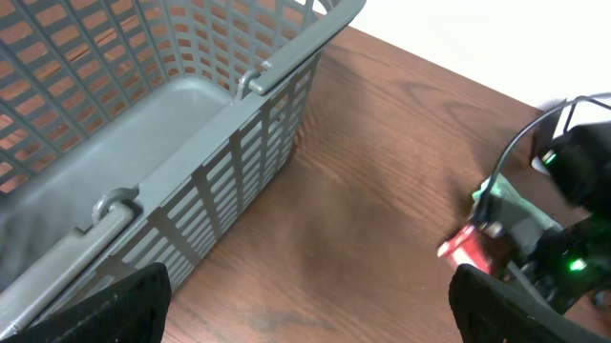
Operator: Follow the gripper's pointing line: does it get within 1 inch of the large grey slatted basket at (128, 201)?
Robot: no
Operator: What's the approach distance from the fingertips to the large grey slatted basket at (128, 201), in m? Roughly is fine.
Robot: 0.05 metres
